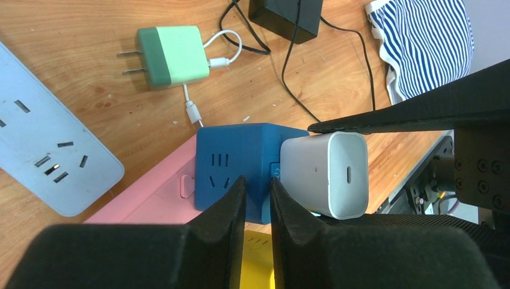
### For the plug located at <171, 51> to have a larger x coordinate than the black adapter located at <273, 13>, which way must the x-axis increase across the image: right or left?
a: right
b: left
b

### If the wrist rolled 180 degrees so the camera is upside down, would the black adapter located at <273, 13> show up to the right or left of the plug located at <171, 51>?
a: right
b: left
b

